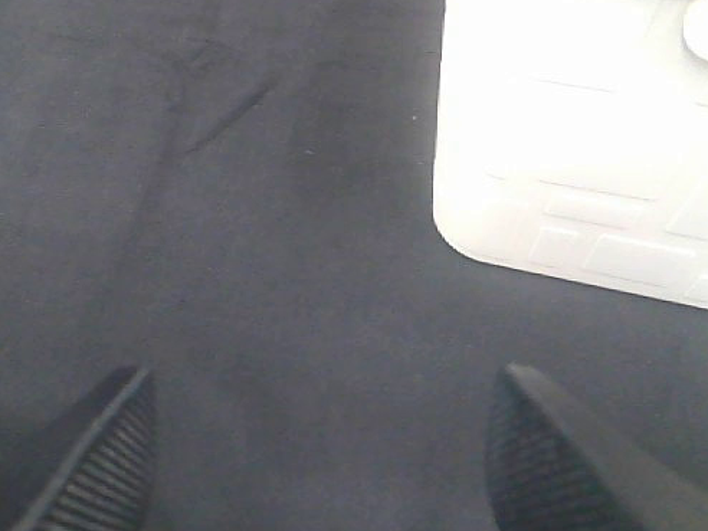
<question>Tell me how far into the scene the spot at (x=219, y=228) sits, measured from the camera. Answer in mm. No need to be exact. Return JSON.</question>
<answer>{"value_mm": 386}</answer>
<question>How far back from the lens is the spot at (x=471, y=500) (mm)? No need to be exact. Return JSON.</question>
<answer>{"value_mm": 317}</answer>
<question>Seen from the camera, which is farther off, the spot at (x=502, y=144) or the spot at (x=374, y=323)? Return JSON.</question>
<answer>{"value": "spot at (x=374, y=323)"}</answer>
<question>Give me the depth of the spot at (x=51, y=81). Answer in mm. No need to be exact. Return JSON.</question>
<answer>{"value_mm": 439}</answer>
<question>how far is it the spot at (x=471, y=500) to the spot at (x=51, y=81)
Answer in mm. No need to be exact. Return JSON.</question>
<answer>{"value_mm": 344}</answer>
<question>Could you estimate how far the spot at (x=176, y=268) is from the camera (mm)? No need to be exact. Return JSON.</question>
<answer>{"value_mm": 373}</answer>
